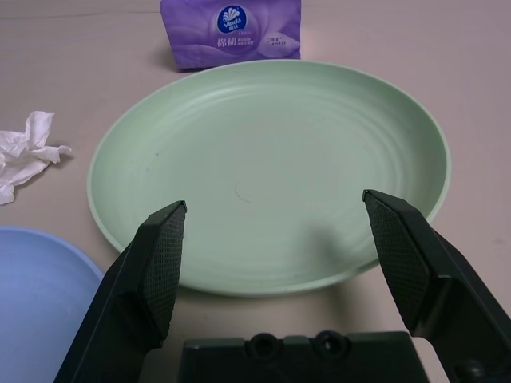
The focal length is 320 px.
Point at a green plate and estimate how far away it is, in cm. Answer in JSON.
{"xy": [271, 171], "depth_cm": 20.4}
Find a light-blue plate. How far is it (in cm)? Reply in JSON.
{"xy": [36, 296], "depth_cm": 14.7}
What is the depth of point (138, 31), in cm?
45.8
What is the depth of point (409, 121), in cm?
19.9
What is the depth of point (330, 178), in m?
0.20
